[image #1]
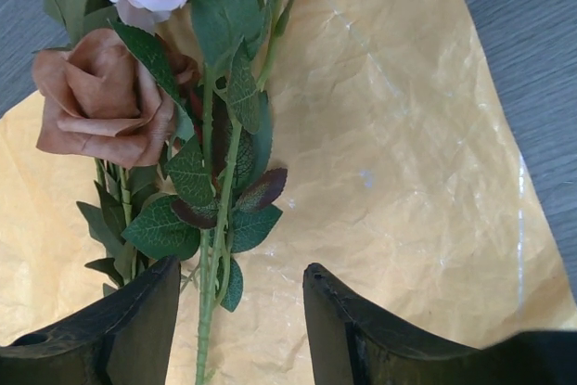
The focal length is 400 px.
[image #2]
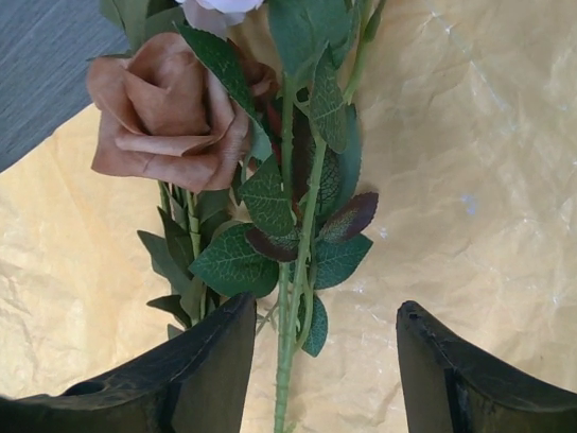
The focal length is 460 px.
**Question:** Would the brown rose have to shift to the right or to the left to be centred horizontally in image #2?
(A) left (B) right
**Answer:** B

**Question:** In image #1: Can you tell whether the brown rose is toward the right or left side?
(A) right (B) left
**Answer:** B

